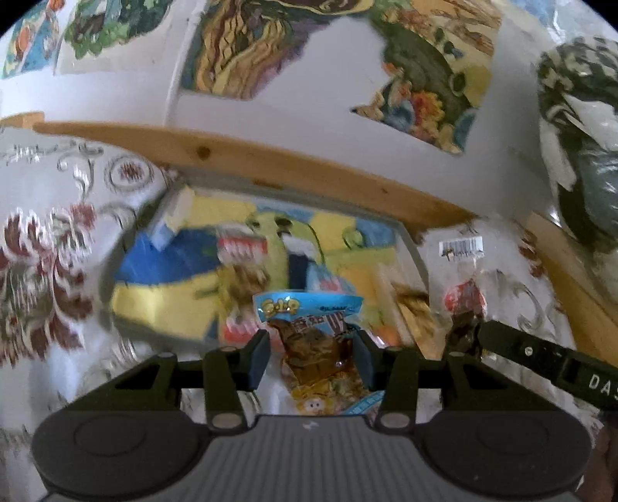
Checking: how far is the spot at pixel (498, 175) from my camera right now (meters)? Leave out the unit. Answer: 0.505
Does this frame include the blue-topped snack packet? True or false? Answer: true
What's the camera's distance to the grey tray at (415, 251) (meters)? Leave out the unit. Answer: 0.406
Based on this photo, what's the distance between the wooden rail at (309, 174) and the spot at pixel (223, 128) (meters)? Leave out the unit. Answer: 0.171
